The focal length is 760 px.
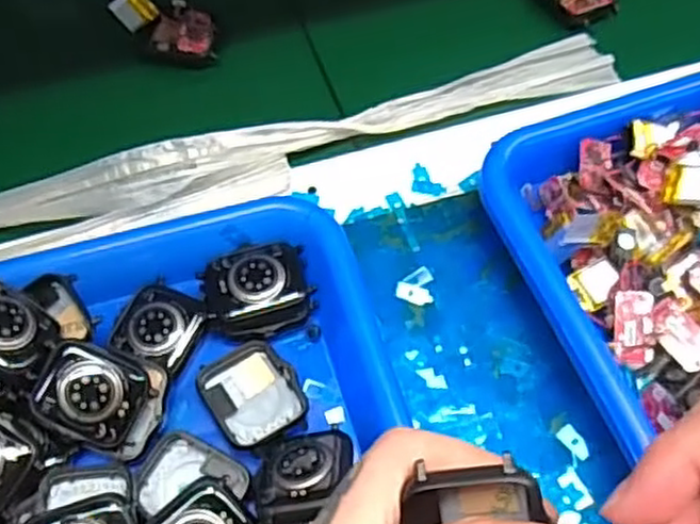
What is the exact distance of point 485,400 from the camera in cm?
33.3

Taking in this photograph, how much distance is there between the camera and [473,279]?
365 millimetres

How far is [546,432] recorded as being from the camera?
32.5cm

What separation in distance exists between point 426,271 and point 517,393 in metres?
0.072

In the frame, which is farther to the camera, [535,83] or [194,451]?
[535,83]

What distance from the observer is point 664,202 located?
35.7 centimetres

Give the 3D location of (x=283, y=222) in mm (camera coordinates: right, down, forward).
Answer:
(-30, -18, 348)

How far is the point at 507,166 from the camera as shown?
0.359 metres

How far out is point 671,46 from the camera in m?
1.612

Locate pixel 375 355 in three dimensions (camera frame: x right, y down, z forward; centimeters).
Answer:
(1.0, 3.9, 31.6)

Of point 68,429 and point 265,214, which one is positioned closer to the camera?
point 68,429

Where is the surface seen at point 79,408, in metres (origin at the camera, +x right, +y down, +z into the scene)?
(-0.109, 0.059, 0.300)

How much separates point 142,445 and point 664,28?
1.591 m

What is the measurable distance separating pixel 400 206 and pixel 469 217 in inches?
1.36

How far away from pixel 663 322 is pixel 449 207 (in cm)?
11.8

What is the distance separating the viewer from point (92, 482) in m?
0.295

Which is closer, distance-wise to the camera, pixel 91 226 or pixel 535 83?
pixel 91 226

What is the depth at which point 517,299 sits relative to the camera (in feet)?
1.177

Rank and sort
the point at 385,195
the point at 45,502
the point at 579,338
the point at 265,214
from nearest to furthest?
the point at 45,502 → the point at 579,338 → the point at 265,214 → the point at 385,195

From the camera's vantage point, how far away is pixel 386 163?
39.7 centimetres

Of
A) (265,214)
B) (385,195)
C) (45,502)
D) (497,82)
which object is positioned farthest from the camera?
(497,82)

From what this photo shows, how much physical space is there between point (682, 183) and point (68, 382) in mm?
279

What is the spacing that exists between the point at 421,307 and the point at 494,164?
0.240 feet
